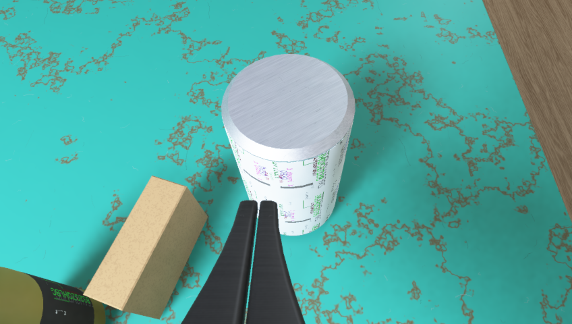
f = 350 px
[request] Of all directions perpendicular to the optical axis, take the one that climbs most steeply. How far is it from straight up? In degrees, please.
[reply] 61
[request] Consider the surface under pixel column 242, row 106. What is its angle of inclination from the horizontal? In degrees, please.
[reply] 0
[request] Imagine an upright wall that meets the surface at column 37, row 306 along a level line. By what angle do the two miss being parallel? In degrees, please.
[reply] 0
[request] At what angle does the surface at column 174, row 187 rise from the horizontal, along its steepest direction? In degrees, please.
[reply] 1
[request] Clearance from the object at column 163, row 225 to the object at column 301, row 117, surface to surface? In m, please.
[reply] 0.035
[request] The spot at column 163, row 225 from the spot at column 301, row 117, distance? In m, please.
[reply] 0.109
